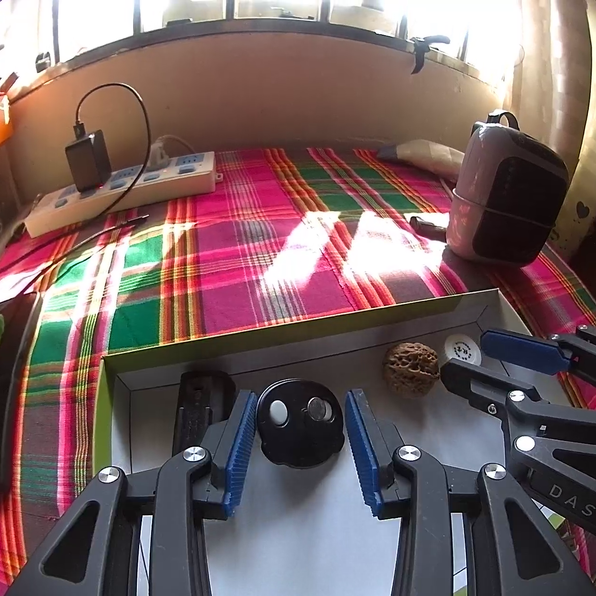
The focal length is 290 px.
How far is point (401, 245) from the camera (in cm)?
24.3
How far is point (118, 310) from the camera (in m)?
0.178
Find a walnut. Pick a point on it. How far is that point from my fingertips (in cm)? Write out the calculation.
Where the fingertips would meet: at (299, 399), depth ≈ 13.1 cm
Walnut: at (409, 365), depth ≈ 13.9 cm
Forward = object depth - fingertip depth = 13.9 - 13.1 = 0.8 cm
Right of the fingertips ≈ 5.5 cm
Down from the fingertips ≈ -1.3 cm
Total distance = √(forward² + right² + down²) = √(0.8² + 5.5² + (-1.3)²) = 5.7 cm
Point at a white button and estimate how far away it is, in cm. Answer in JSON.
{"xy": [277, 410], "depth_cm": 12.1}
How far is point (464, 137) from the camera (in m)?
0.437
